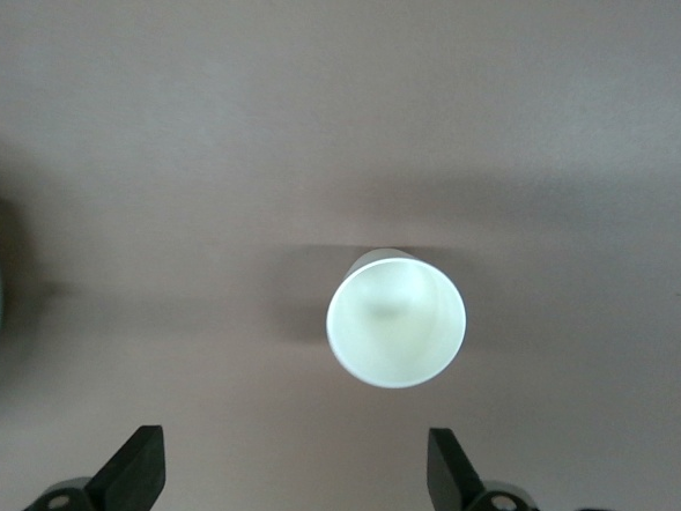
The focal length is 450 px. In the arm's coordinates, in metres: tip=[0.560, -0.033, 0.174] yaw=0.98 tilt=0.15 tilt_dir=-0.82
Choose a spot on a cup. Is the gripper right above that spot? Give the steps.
Cup: at (395, 320)
Going straight down, the gripper lands at: (317, 310)
Offset right in the picture: about 0.057 m
Offset up in the picture: about -0.008 m
Picture right, in the arm's axes = (cos(yaw), sin(yaw)) = (cos(0.98), sin(0.98)) = (0.557, 0.830)
Picture up, in the arm's axes = (-sin(yaw), cos(yaw)) = (-0.830, 0.557)
Move = offset right * picture right + offset up * picture up = 0.057 * (0.557, 0.830) + (-0.008) * (-0.830, 0.557) = (0.038, 0.043) m
New position = tip + move = (0.560, -0.033) + (0.038, 0.043) = (0.598, 0.010) m
Distance to move = sqrt(0.038^2 + 0.043^2) = 0.057 m
Lined up (within 0.02 m)? 0.057 >= 0.02, so no
